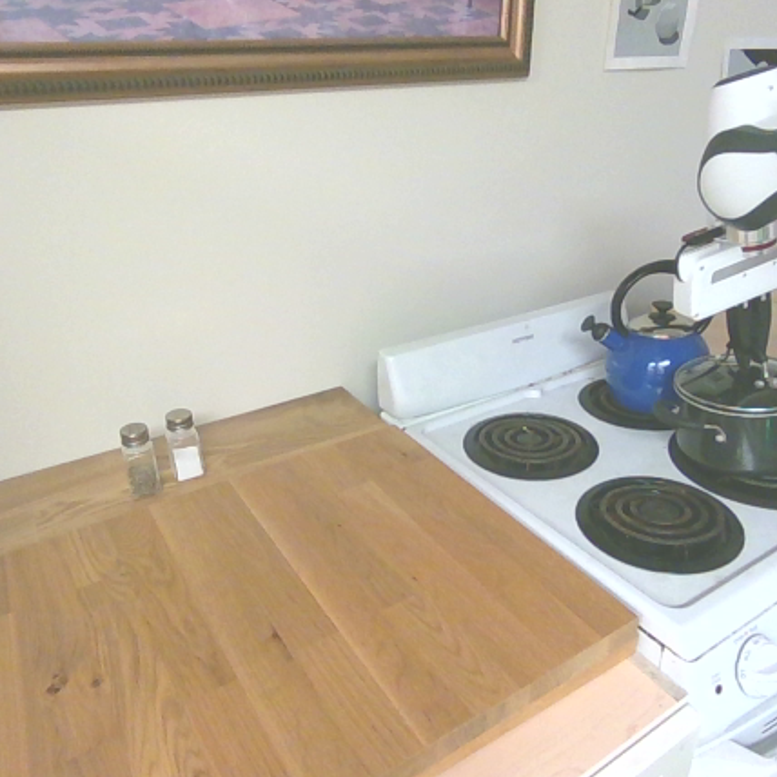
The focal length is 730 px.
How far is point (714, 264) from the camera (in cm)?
81.4
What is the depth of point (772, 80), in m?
0.725
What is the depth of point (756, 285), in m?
0.846
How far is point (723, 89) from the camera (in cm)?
75.0
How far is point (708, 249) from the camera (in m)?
0.822
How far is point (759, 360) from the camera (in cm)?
90.0
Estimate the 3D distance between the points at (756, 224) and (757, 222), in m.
0.003
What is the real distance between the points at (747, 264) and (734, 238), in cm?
4.5
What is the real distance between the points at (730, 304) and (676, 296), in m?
0.065
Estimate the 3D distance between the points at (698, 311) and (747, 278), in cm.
7.2
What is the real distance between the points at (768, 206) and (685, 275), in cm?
16.8
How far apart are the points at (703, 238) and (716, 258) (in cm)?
2.6
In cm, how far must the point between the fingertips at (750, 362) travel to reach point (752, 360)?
1.7
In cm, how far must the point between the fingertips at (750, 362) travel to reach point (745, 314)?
7.7
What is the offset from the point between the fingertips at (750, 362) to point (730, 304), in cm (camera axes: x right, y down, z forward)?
-5.7, -6.6, -6.8
